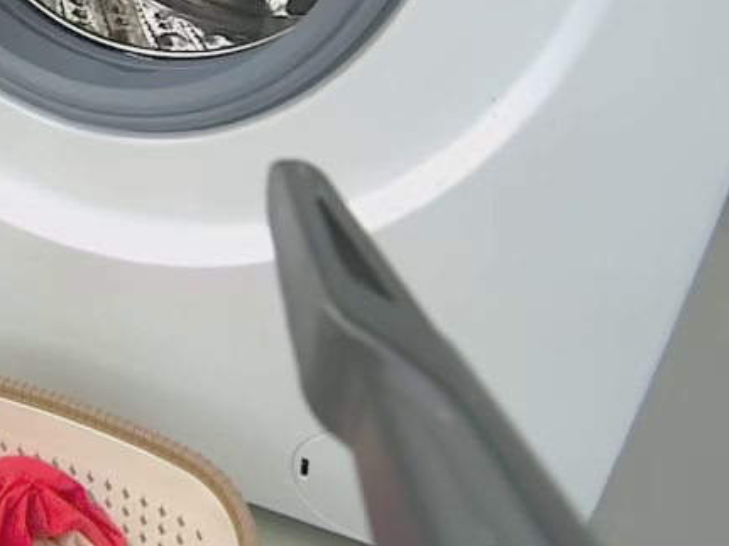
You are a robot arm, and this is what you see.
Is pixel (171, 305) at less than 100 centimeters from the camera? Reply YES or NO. YES
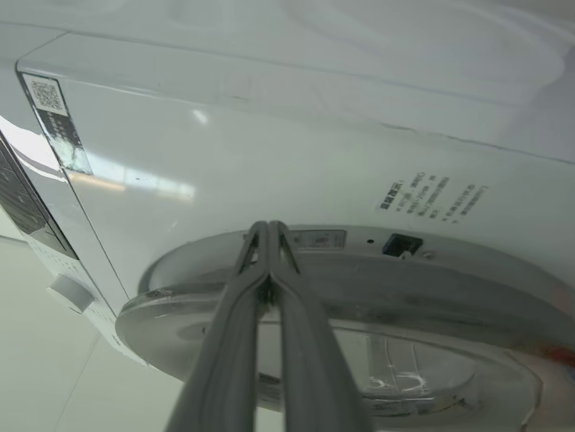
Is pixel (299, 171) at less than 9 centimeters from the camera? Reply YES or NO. NO
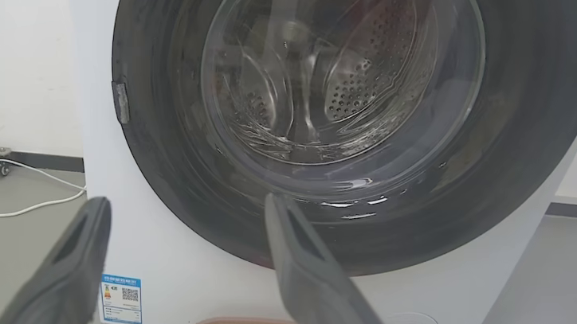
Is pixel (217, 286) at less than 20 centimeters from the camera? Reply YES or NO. NO
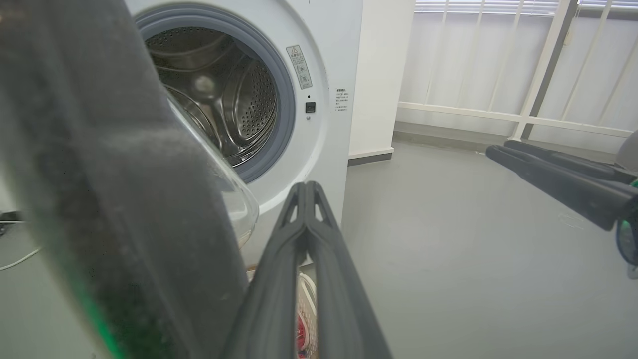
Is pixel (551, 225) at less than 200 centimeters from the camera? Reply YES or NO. YES
